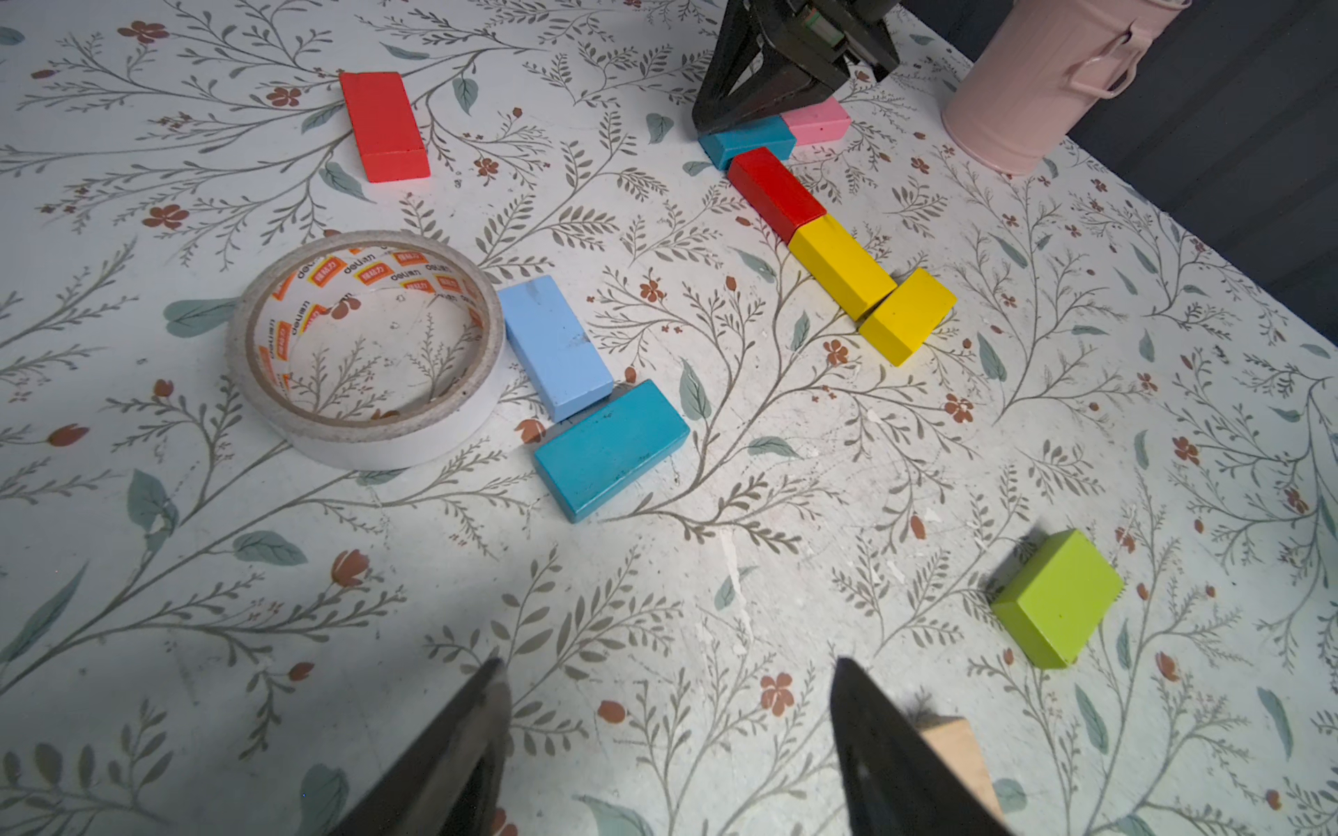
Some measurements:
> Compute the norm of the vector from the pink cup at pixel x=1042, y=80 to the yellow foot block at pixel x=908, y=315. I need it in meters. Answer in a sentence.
The 3D distance between the pink cup and the yellow foot block at pixel x=908, y=315 comes to 0.230 m.
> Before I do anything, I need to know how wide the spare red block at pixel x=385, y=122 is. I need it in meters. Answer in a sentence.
Edge to edge, the spare red block at pixel x=385, y=122 spans 0.029 m.
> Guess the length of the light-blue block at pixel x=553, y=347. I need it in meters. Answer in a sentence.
The length of the light-blue block at pixel x=553, y=347 is about 0.062 m.
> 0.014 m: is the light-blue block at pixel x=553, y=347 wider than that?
yep
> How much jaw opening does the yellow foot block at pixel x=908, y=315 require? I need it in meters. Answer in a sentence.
The width of the yellow foot block at pixel x=908, y=315 is 0.030 m.
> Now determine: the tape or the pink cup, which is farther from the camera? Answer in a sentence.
Of the tape and the pink cup, the one with the larger depth is the pink cup.
